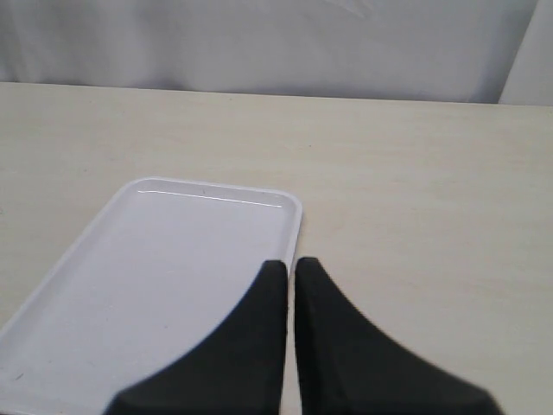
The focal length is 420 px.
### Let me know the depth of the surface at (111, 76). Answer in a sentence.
I'd say 68.3 cm.

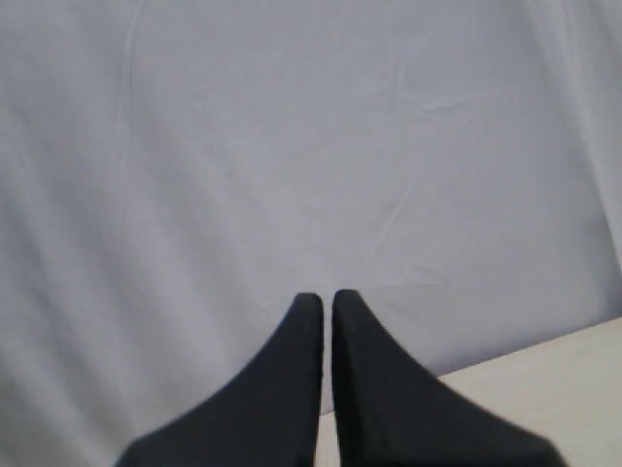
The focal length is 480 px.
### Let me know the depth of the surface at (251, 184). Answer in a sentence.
I'd say 70.0 cm.

